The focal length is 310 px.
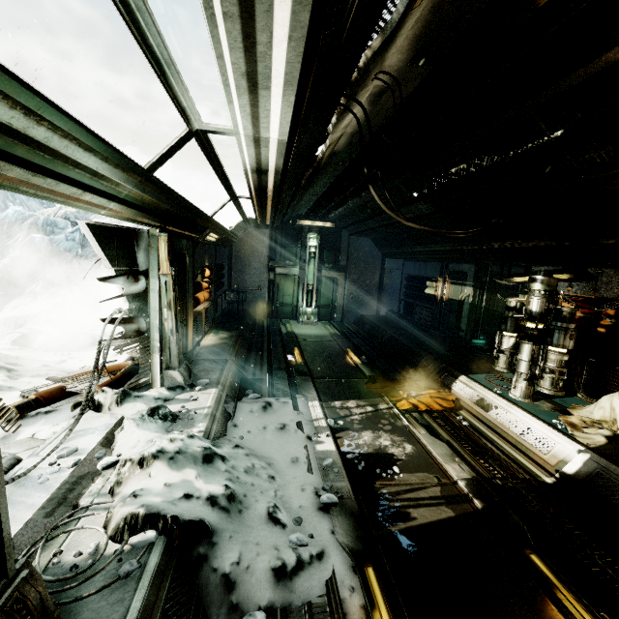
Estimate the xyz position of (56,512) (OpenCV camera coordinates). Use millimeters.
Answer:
(-2273, 1821, 2781)

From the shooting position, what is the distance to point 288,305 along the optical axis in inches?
566

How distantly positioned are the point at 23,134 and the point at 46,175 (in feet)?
1.42

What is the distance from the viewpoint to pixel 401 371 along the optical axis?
27.8 ft

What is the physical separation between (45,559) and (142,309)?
149 inches

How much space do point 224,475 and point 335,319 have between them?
1159cm

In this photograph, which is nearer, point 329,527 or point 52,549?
point 52,549

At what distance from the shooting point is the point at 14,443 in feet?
12.0

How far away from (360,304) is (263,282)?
4.68 metres

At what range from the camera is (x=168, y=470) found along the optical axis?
3.21 m

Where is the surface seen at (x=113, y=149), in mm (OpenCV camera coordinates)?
(-1523, -1244, 2406)

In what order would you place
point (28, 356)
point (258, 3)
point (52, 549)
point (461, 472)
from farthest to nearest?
point (28, 356) → point (461, 472) → point (52, 549) → point (258, 3)

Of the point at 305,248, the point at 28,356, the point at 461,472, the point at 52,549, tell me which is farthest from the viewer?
the point at 305,248

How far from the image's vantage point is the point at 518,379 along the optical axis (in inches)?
236

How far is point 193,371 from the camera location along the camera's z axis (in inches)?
247

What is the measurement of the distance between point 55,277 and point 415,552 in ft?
59.5

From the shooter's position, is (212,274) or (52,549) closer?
(52,549)

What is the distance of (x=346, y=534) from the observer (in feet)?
10.6

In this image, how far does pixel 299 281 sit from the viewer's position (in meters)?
14.3

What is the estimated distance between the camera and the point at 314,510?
11.4 feet

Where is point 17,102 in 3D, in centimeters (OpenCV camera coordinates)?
(-147, -104, 156)

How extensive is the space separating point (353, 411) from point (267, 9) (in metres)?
5.76

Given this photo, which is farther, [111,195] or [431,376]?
[431,376]
